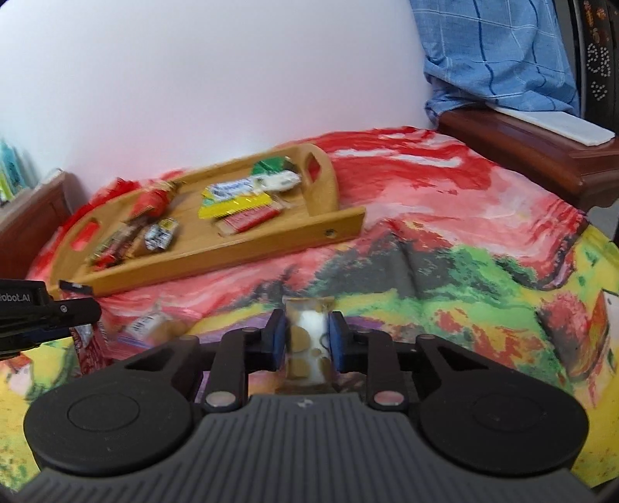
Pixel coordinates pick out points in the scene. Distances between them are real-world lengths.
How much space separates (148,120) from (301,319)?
0.651 m

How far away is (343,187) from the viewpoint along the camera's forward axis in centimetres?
33.6

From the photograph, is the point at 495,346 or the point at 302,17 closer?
the point at 495,346

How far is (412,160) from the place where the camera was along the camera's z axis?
38.4cm

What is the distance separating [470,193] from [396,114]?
40.7 cm

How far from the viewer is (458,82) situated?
1.493 feet

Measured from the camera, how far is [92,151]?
0.571 m

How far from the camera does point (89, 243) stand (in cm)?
32.4

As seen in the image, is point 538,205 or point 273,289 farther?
point 538,205

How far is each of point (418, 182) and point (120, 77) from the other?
0.670m

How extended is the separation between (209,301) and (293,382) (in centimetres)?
11.8

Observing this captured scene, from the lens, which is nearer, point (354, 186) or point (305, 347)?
point (305, 347)

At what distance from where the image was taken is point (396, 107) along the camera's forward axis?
23.47 inches

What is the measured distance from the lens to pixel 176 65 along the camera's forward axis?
498 mm

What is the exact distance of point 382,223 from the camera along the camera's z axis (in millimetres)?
252

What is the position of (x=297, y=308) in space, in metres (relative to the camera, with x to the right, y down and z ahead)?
(-0.004, 0.031, 0.140)

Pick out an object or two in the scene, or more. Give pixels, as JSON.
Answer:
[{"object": "red wrapper", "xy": [87, 344]}]

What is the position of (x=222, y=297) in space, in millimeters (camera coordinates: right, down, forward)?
(-65, 39, 213)
